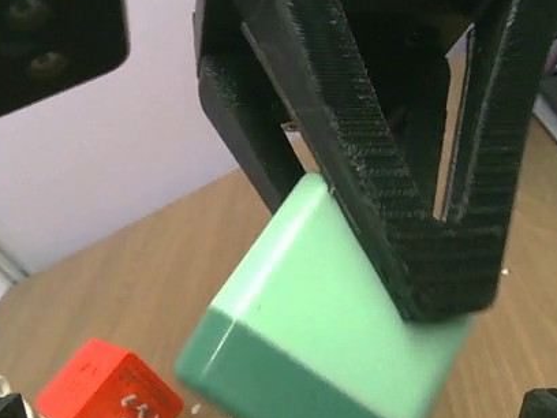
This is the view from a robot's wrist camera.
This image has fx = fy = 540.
Relative to the camera, the spot at pixel x=475, y=209 sits at a depth of 92 millimeters.
Between the spot at pixel x=176, y=389 and the spot at pixel x=275, y=73, the greater distance from the camera belongs to the spot at pixel x=176, y=389.
Comparing the spot at pixel x=438, y=379 and the spot at pixel x=167, y=282, the smaller distance from the camera belongs to the spot at pixel x=438, y=379.
As for the spot at pixel x=242, y=402 and the spot at pixel x=219, y=150, the farther away is the spot at pixel x=219, y=150.
